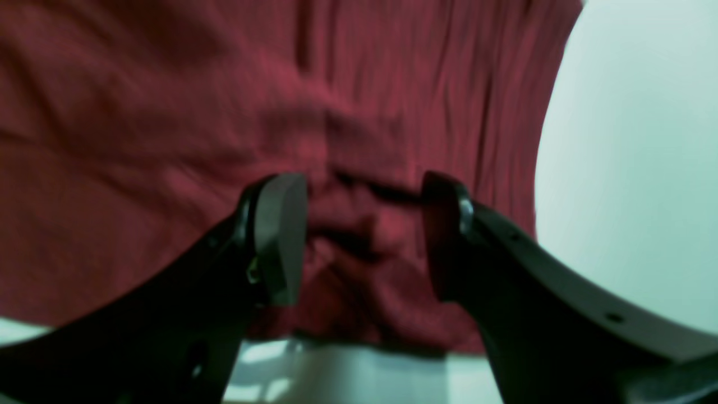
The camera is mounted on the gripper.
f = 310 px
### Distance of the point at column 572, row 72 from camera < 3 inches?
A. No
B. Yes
A. No

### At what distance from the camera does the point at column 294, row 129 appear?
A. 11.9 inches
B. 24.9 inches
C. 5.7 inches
C. 5.7 inches

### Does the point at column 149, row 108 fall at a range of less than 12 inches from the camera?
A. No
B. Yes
B. Yes

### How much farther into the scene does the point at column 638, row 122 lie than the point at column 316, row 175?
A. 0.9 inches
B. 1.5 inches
B. 1.5 inches

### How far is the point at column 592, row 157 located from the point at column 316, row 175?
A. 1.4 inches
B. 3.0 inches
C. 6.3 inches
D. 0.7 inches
C. 6.3 inches

